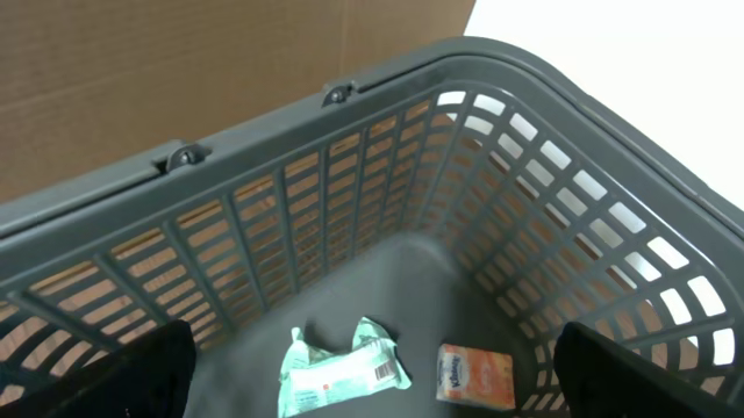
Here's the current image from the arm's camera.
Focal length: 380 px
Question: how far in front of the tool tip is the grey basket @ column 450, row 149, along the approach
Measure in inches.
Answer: About 11.1 inches.

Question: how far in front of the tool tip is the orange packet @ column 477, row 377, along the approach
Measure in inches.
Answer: About 7.4 inches.

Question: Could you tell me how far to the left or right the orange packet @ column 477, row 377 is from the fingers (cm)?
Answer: Right by 10.1 centimetres.

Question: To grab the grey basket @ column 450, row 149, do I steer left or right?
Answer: Right.

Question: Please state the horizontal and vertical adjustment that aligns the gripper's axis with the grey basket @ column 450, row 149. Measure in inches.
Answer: Right by 2.9 inches / down by 1.4 inches.

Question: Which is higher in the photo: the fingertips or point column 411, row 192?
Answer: Point column 411, row 192.

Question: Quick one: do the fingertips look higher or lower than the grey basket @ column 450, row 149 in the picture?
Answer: Lower.

